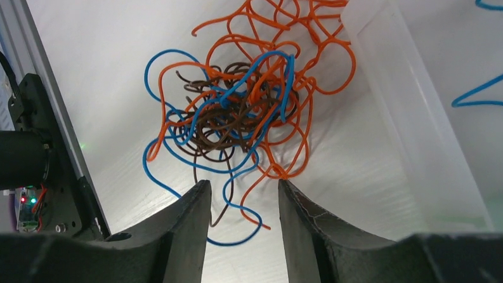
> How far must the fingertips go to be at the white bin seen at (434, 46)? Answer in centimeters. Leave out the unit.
12.2
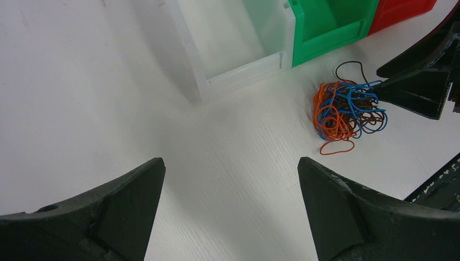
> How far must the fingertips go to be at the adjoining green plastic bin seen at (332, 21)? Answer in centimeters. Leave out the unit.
29.7
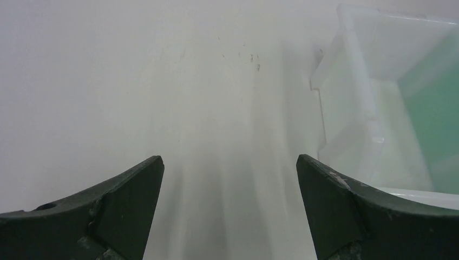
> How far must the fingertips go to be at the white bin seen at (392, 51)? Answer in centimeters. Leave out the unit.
21.4
